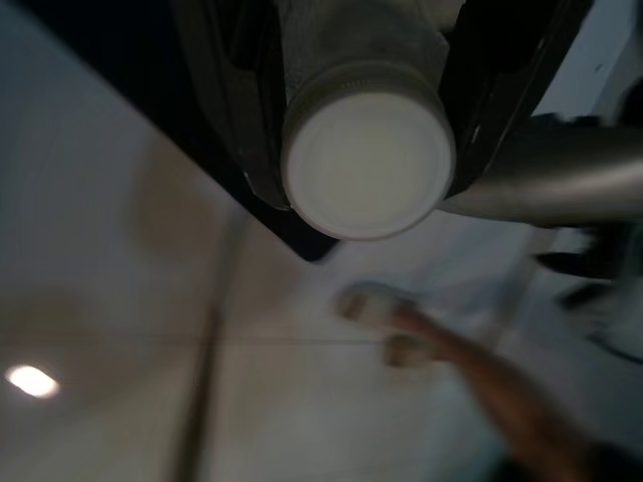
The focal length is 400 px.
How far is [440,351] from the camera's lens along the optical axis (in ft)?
3.114

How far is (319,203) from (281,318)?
88.7 cm

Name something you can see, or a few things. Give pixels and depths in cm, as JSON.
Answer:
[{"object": "white cap", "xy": [367, 165], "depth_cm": 7.7}]

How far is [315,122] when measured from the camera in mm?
71

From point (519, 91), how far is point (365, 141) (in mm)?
27

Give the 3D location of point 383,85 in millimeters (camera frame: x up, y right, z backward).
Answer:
(28, 10, -68)

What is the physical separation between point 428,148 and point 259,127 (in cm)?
3.2

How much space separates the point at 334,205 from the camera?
0.272 feet

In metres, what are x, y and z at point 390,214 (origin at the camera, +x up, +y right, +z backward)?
(0.008, 0.015, -0.087)

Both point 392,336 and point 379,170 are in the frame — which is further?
point 392,336

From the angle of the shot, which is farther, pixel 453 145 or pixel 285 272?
pixel 285 272

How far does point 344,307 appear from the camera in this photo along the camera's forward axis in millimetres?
994

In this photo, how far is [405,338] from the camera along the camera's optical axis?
1.069 meters

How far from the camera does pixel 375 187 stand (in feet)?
0.265

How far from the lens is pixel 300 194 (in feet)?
0.267

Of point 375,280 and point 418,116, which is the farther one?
point 375,280

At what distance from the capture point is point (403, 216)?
8.8cm
